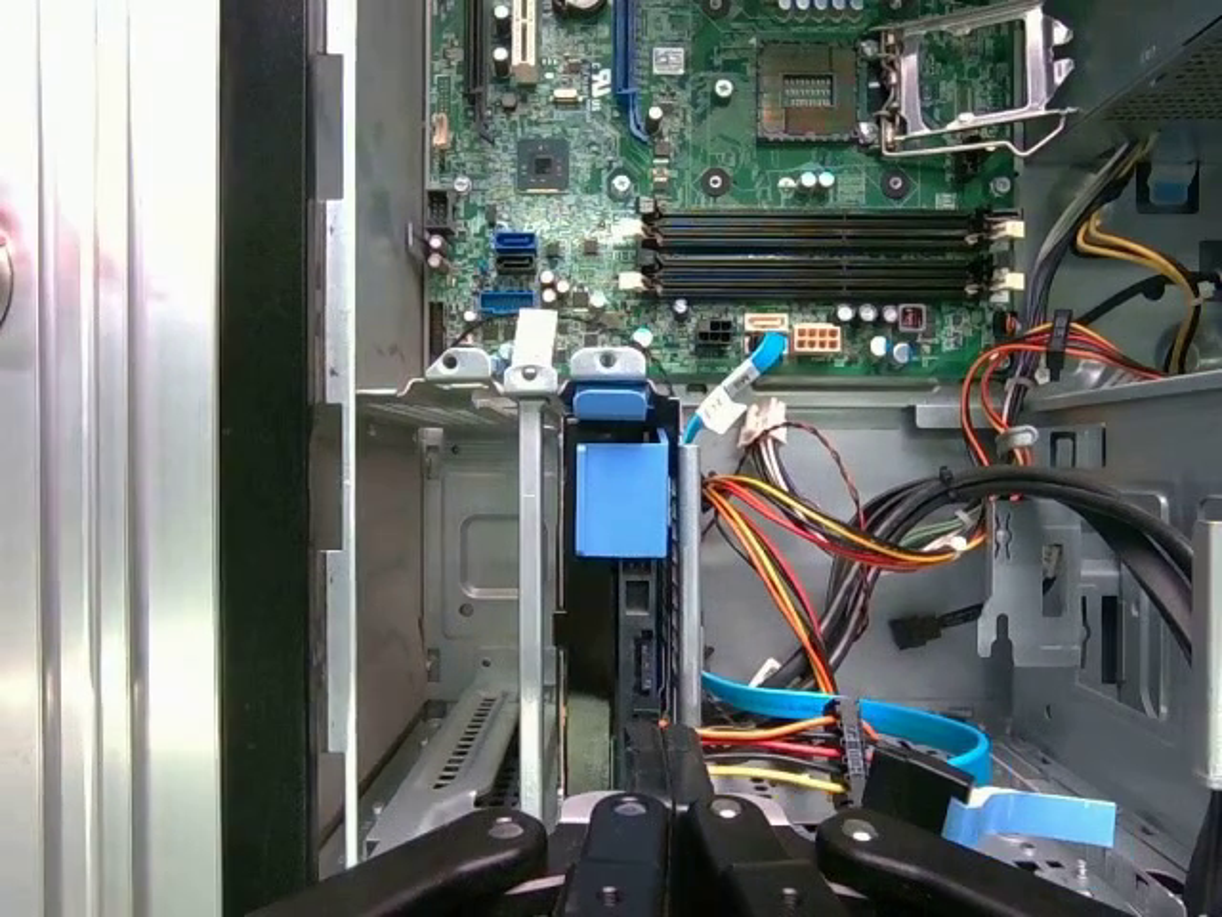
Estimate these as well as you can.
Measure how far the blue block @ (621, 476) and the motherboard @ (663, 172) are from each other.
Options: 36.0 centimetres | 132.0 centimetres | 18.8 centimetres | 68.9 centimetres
18.8 centimetres
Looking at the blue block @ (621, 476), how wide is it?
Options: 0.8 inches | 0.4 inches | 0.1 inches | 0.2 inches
0.8 inches
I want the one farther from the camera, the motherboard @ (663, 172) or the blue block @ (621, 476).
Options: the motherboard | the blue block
the motherboard
